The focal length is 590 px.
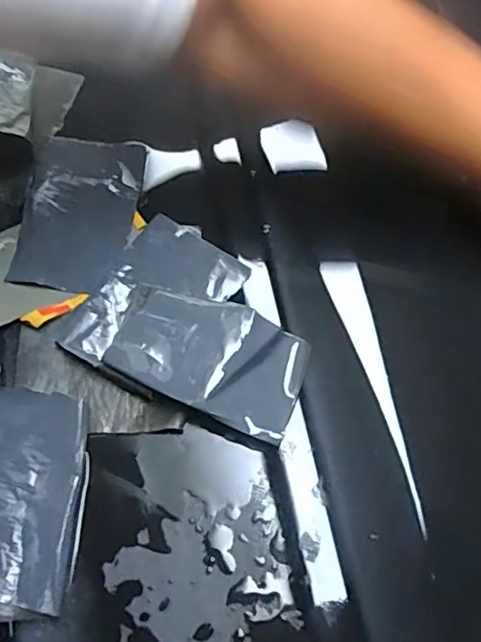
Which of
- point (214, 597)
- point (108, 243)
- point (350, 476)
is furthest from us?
point (108, 243)

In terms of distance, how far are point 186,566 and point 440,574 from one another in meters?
0.141

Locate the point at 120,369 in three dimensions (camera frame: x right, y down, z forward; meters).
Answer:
(-0.071, 0.029, 0.343)

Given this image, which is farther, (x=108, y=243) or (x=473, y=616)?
(x=108, y=243)

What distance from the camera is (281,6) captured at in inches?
11.94

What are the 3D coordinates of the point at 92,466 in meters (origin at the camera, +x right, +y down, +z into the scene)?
(-0.087, 0.085, 0.337)

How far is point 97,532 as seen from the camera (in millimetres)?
324

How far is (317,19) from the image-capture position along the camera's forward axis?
30.6cm

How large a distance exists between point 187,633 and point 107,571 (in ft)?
0.175

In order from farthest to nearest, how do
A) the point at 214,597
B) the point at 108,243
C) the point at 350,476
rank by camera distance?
the point at 108,243 → the point at 350,476 → the point at 214,597

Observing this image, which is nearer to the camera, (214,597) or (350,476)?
(214,597)

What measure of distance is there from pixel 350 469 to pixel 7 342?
0.736ft

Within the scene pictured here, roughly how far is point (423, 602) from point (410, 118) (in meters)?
0.262

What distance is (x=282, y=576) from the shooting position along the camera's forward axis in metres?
0.320

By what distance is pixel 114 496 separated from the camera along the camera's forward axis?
33.3 cm

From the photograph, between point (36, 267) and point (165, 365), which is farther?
point (36, 267)

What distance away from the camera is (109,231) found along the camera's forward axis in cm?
39.9

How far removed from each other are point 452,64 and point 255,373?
0.631 feet

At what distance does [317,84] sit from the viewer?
326 millimetres

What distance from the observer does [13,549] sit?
1.018 feet

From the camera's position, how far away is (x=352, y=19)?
307 millimetres

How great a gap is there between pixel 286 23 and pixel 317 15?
15 mm

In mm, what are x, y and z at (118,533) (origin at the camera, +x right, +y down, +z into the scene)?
(-69, 119, 325)
